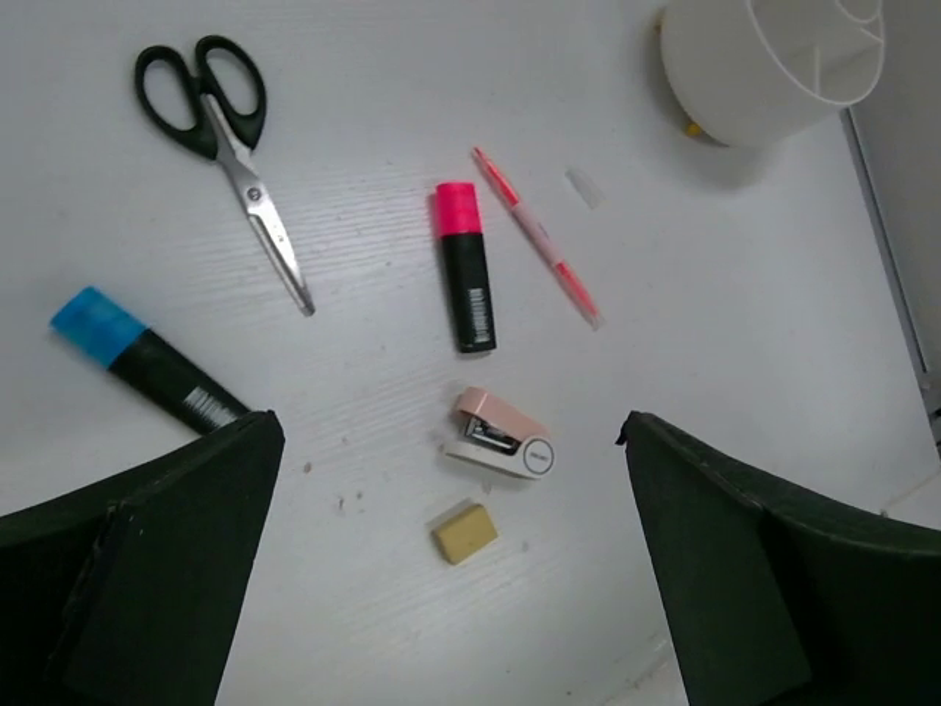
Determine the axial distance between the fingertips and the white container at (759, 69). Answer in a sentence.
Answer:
The forward offset of the white container from the gripper's fingertips along the gripper's axis is 0.307 m.
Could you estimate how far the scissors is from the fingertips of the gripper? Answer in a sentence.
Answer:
The scissors lie roughly 0.245 m from the fingertips.
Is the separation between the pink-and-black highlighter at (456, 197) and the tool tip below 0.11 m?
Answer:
no
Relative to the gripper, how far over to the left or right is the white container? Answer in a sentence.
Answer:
The off-center distance of the white container from the gripper centerline is 0.197 m right.
